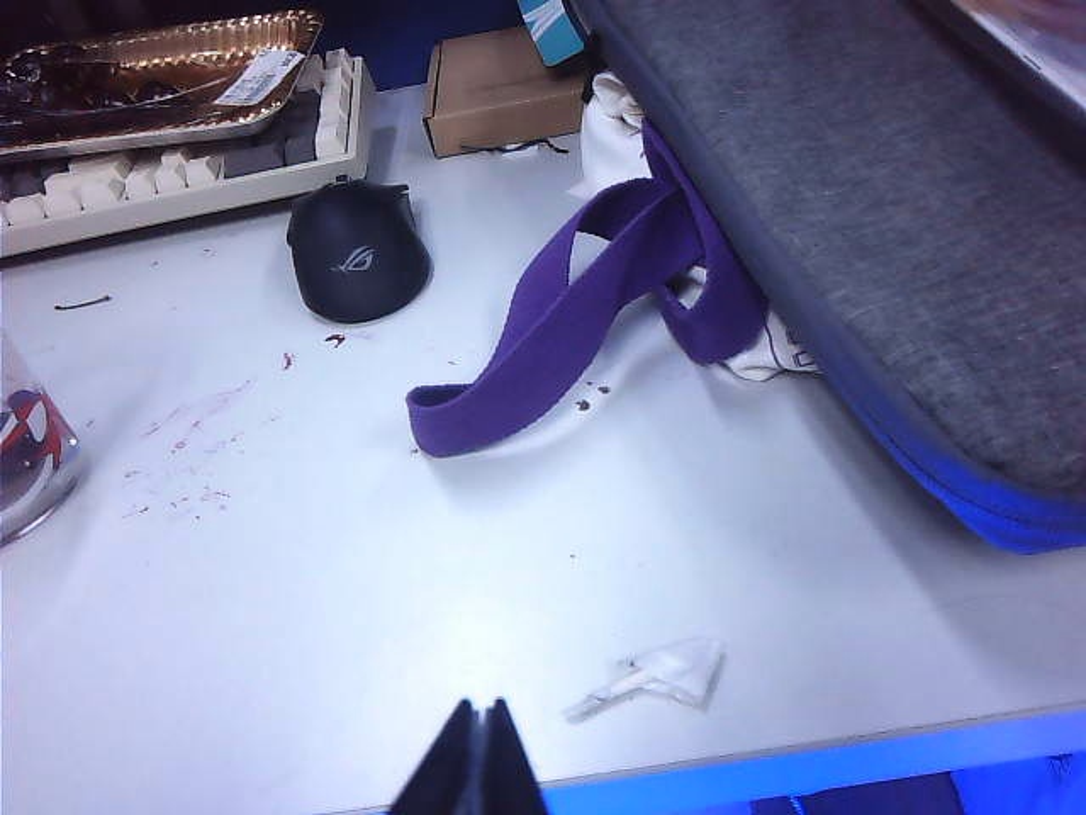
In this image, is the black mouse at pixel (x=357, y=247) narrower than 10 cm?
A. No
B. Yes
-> B. Yes
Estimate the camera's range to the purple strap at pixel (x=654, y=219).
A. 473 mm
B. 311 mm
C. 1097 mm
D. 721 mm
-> B. 311 mm
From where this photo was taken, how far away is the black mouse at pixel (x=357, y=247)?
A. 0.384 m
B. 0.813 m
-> A. 0.384 m
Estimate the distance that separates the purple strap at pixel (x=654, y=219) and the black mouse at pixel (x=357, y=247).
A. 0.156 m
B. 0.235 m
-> A. 0.156 m
